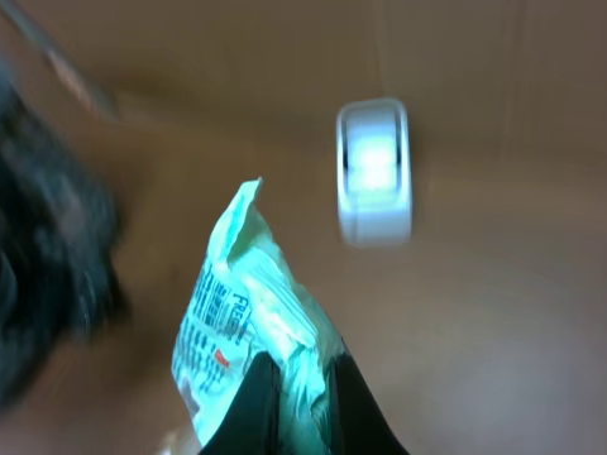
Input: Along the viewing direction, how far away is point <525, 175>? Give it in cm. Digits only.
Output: 52
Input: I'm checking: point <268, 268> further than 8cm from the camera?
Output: Yes.
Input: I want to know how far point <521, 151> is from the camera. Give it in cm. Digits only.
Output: 50
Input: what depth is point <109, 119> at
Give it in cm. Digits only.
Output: 87
